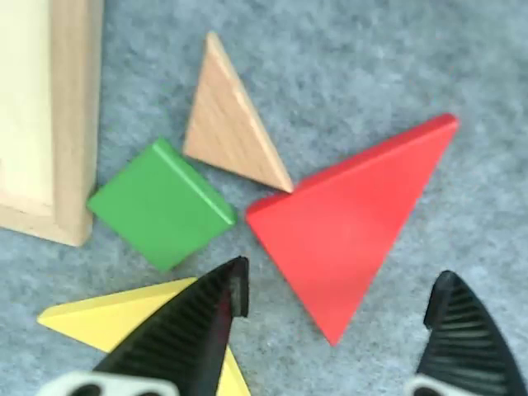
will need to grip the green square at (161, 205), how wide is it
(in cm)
3.5
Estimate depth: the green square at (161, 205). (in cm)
11.9
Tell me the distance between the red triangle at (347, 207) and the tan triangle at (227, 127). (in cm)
4.4
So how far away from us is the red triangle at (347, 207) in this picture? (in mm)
115
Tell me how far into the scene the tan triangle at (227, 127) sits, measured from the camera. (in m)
0.105
